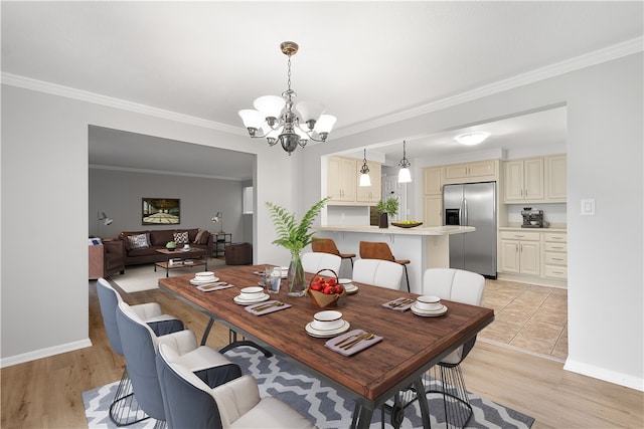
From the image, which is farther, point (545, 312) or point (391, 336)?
point (545, 312)

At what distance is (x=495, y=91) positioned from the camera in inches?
113

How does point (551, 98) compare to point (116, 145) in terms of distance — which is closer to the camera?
point (551, 98)

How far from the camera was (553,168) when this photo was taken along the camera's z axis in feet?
17.5

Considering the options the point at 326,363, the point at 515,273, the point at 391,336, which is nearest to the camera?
the point at 326,363

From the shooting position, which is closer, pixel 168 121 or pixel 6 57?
pixel 6 57

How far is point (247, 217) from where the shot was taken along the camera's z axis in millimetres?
10641

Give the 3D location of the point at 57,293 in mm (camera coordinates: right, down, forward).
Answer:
(-2422, 729, 2889)

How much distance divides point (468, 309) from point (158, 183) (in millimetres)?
9099

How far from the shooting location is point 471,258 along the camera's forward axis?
5.93 meters

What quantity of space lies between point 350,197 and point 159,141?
10.8 ft

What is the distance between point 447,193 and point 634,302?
4.25 metres

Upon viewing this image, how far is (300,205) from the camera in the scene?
16.0 feet

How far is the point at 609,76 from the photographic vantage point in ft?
7.57

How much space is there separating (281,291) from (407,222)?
2.26 meters

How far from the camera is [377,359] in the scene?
1104 millimetres

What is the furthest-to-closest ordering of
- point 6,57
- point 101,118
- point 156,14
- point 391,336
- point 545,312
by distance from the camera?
1. point 545,312
2. point 101,118
3. point 6,57
4. point 156,14
5. point 391,336

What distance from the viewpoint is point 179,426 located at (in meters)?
0.90

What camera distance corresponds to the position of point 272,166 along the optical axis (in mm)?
4586

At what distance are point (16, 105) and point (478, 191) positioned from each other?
6.41 meters

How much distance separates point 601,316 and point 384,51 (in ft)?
8.33

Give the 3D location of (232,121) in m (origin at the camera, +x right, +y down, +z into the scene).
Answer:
(-1.10, -1.15, 3.89)

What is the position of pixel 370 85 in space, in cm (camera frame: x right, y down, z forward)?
(45, -118, 288)
